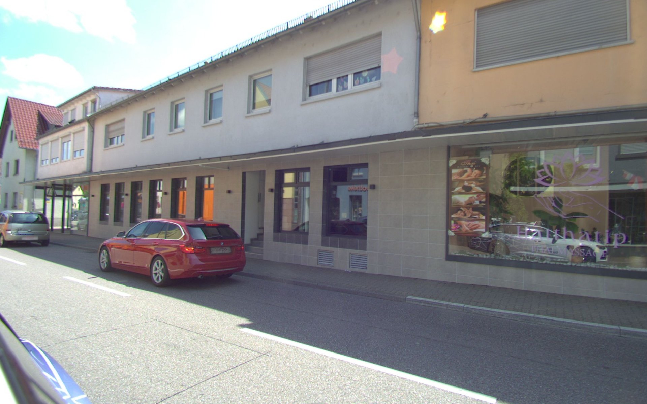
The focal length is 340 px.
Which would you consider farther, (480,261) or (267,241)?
(267,241)

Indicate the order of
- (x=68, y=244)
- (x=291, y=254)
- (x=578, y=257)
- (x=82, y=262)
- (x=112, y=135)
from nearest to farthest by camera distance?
(x=578, y=257), (x=291, y=254), (x=82, y=262), (x=68, y=244), (x=112, y=135)

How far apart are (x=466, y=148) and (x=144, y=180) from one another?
14008 mm

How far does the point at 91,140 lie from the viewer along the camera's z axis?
1970 cm

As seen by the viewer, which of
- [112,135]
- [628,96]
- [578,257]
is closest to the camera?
[628,96]

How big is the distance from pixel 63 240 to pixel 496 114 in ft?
68.9

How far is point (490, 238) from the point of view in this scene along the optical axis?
725 centimetres

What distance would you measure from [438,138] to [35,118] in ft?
126

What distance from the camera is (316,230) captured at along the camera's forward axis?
930 cm

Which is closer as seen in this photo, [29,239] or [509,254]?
[509,254]

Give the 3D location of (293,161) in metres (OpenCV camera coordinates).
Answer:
(-0.76, -1.14, 9.99)

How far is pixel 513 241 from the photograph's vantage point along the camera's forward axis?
7541 mm

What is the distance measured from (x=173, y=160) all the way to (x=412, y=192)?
10.6 metres

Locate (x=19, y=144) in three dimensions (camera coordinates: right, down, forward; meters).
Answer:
(-25.17, -4.60, 28.31)

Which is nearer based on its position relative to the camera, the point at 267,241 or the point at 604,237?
the point at 604,237

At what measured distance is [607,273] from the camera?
18.8ft

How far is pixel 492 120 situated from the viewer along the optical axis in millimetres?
6898

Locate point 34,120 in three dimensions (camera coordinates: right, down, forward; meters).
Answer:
(-26.49, -7.31, 31.40)

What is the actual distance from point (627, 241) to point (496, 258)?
6.53 feet

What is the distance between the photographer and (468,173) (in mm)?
7031

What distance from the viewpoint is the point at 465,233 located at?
7.03 meters

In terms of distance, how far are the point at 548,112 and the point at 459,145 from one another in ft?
5.44

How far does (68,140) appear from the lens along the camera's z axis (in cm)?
2182
